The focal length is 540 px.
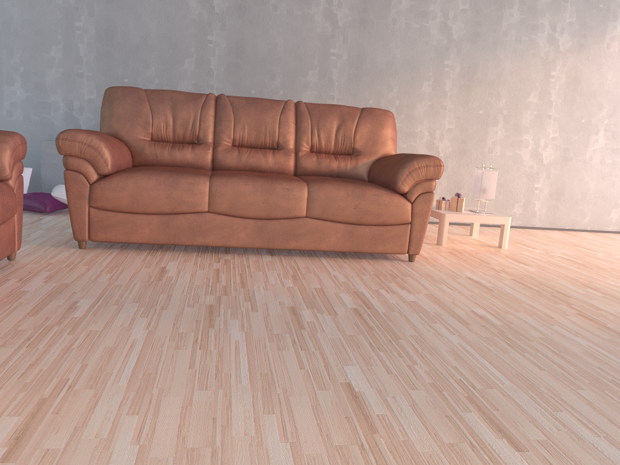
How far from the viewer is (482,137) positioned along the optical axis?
198 inches

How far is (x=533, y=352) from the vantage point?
192 cm

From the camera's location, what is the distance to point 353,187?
10.3ft

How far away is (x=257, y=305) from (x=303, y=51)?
3.06 m

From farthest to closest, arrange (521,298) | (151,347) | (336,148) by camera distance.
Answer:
1. (336,148)
2. (521,298)
3. (151,347)

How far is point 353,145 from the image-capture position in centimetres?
379

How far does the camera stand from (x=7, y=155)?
2.44 meters

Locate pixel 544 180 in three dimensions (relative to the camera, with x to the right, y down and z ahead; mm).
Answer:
(2264, -501, 5194)

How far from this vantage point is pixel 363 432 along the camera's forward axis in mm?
1298

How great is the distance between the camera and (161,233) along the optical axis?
3.01 meters

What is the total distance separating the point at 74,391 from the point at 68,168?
1.80 m

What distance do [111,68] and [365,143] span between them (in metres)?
2.24

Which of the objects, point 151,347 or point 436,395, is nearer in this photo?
point 436,395

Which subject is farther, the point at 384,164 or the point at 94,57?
the point at 94,57

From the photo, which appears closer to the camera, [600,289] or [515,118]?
[600,289]

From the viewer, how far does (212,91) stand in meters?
4.58

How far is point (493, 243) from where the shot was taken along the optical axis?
424 centimetres

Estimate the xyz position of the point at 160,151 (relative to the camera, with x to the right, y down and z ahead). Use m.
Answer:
(-0.97, -0.53, 3.50)

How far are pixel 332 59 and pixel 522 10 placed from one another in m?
1.81

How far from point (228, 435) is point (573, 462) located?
80 cm

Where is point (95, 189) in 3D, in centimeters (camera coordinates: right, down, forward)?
(-116, -23, 290)

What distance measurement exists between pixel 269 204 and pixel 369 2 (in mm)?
2543

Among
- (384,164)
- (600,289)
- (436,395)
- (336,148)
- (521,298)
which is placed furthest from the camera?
(336,148)
